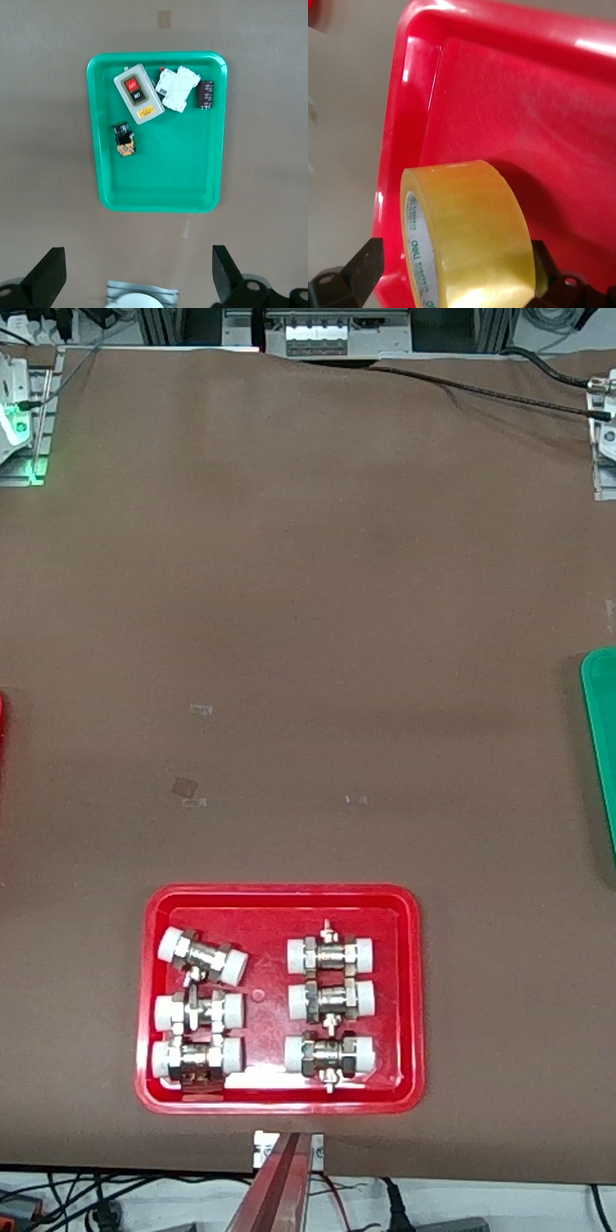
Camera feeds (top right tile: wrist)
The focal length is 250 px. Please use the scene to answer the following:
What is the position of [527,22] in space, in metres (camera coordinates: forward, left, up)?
(0.126, -0.034, 0.068)

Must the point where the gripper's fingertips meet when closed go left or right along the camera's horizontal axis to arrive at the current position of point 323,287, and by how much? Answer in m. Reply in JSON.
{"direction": "left", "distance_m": 0.055}

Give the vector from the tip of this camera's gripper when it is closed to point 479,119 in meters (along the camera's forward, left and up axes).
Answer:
(0.026, -0.015, 0.087)

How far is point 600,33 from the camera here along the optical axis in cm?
10.5

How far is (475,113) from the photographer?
0.629 feet

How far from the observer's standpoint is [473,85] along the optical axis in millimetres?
188

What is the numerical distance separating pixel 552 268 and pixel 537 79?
108 mm

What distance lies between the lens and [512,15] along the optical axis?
0.427ft

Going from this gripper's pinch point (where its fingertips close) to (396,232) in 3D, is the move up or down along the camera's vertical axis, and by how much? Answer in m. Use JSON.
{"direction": "down", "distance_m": 0.028}

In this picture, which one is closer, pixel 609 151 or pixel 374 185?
pixel 609 151

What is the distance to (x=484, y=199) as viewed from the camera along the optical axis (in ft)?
0.443

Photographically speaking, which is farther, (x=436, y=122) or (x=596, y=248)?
(x=436, y=122)

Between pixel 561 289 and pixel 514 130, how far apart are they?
10.3cm

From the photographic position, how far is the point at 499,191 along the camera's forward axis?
140 millimetres

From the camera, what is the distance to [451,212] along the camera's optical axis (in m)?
0.128

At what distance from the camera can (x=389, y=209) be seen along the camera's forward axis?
0.259 m

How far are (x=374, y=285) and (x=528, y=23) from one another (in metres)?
0.163

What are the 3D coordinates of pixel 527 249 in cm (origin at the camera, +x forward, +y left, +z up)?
(12.6, -3.4, -5.0)

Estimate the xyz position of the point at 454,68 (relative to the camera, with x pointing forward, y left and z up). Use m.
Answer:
(0.198, 0.006, 0.068)

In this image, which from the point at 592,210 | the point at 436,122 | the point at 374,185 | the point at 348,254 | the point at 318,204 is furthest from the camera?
the point at 318,204

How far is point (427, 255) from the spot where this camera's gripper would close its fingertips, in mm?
42

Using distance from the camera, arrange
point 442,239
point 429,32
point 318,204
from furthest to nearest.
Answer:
point 318,204
point 429,32
point 442,239

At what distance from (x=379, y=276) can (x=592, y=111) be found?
154 mm

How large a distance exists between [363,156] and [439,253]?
24.5 centimetres

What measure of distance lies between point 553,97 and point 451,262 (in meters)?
0.110

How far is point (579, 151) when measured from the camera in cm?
14.5

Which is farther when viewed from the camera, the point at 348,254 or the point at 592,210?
the point at 348,254
